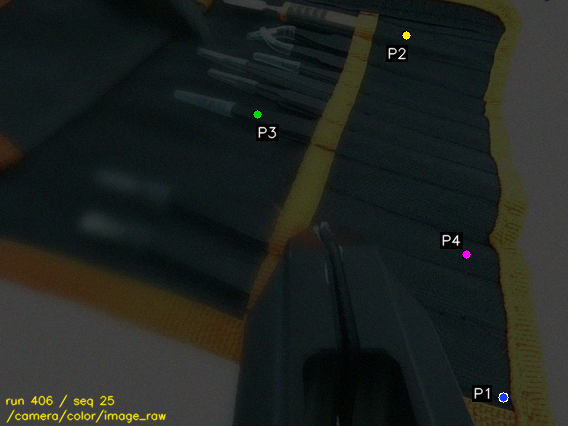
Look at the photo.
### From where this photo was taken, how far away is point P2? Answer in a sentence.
The depth of point P2 is 7.7in.

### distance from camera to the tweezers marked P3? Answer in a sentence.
As far as I can tell, the tweezers marked P3 is 5.9in from the camera.

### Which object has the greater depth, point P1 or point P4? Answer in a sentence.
Of the pair point P1 and point P4, the one farther out is point P4.

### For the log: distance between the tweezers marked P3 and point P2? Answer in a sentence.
The tweezers marked P3 and point P2 are 4.0in apart.

